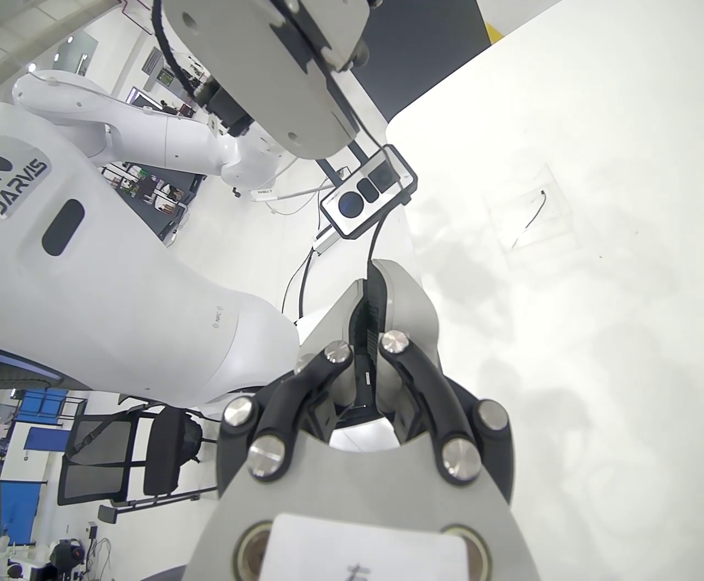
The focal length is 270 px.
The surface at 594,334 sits 28.8 cm from the camera.
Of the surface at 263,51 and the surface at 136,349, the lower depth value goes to the surface at 263,51.
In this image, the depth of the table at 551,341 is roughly 31.1 cm.
